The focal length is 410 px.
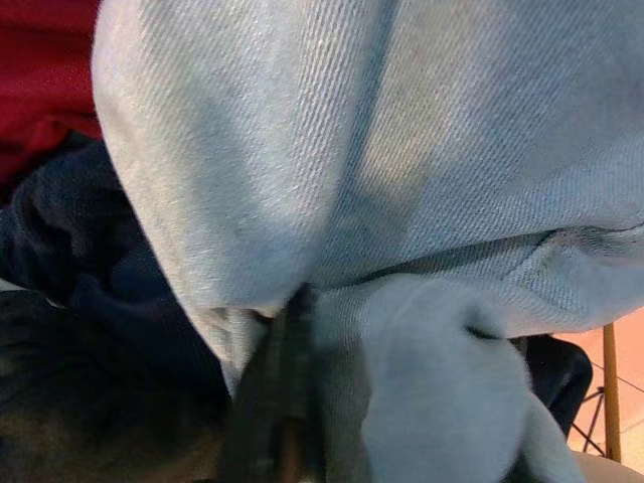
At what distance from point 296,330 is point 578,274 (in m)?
0.073

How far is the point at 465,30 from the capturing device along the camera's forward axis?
0.222 ft

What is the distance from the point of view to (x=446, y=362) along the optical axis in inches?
3.05

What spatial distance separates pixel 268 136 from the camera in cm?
7.2

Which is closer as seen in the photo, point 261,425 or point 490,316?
point 261,425

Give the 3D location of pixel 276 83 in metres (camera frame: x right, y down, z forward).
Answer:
(-0.008, -0.026, 0.069)

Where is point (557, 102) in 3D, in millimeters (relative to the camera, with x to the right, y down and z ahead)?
(42, -25, 74)

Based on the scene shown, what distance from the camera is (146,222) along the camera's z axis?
0.265 feet

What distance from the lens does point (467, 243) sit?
9.3 cm

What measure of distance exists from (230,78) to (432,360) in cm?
6.2

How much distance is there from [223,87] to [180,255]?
0.032 metres

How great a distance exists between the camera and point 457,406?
0.072 metres

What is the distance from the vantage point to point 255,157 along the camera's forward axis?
7.3 cm

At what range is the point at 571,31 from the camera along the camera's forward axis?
67 millimetres

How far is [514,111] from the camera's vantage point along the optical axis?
0.240 ft

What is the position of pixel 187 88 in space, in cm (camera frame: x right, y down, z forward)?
(-2.3, -2.6, 7.0)

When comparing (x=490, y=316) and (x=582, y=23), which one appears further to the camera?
(x=490, y=316)

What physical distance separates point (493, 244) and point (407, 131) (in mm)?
37

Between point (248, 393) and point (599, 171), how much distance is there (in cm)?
8.4
